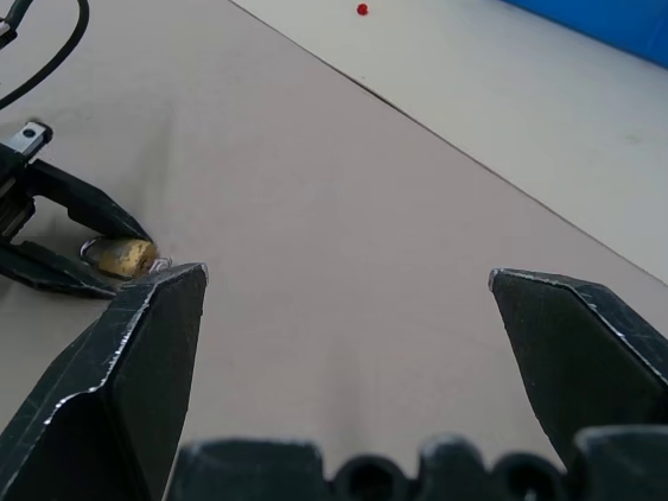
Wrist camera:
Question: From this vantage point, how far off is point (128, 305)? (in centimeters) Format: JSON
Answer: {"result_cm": 7.0}

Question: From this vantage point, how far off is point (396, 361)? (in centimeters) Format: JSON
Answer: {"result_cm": 21.1}

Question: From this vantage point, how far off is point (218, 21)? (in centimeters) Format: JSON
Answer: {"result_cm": 42.1}

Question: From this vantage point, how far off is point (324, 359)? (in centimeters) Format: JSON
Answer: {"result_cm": 21.3}

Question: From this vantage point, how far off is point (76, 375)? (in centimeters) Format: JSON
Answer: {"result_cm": 5.8}

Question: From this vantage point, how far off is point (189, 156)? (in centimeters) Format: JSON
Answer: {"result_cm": 30.3}

